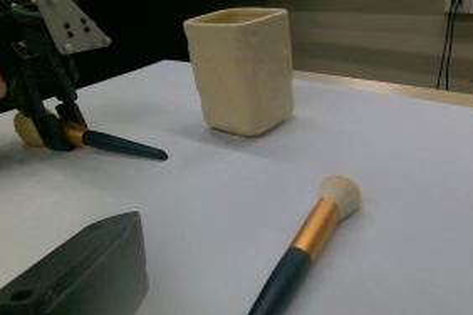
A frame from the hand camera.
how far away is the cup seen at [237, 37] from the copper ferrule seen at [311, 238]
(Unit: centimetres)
19.6
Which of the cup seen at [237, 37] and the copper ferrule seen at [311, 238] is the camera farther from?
cup
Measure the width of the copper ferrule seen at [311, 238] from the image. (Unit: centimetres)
1.9
